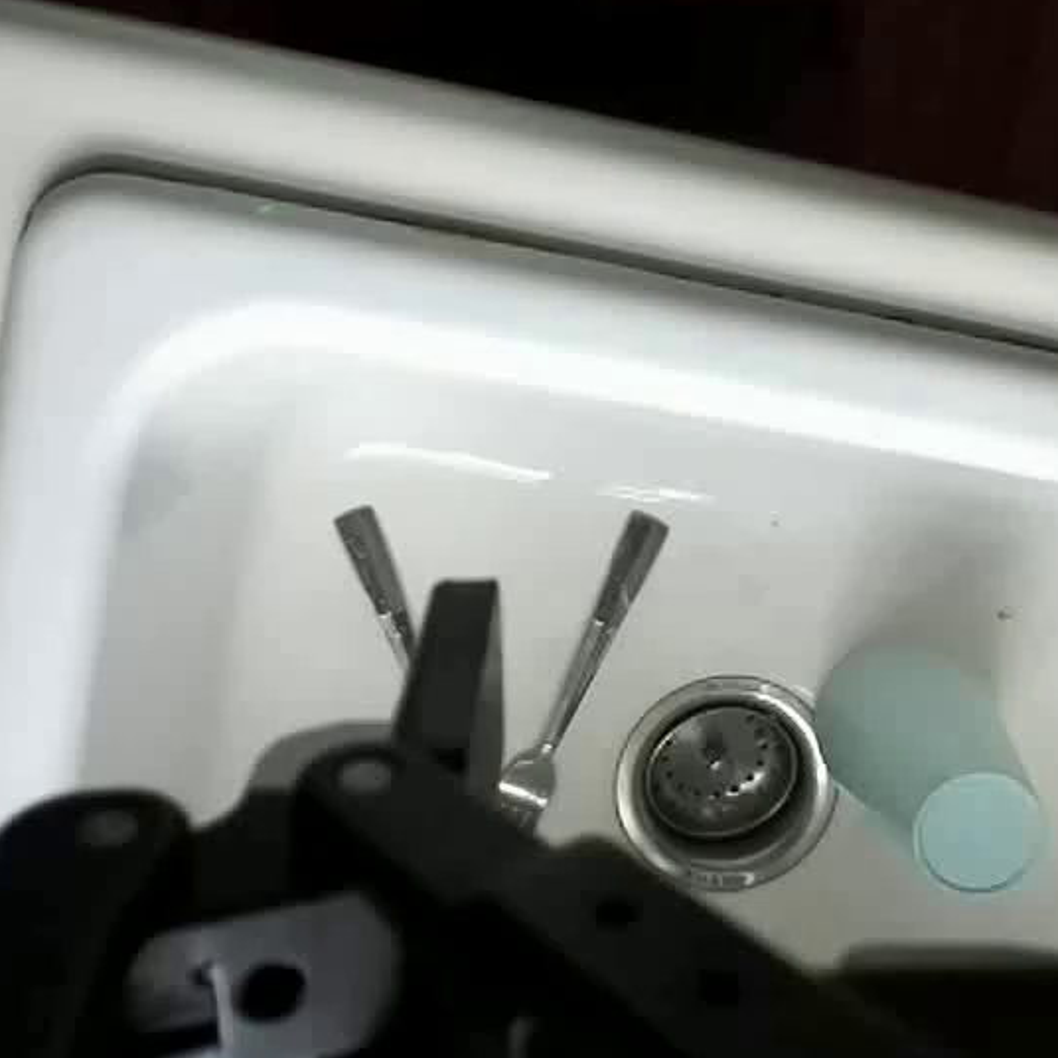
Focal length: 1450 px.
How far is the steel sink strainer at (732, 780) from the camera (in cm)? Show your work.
Actual size ≈ 11.1 cm
Edge pixels: (620, 817), (819, 752)
Size in pixels = √((819 - 620)² + (817 - 752)²) = 209 px
Distance from the camera = focal length · actual size / size in pixels = 1450 · 11.1 / 209 = 77.0 cm
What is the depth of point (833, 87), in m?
1.462
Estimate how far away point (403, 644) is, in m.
0.703
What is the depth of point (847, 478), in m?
0.724
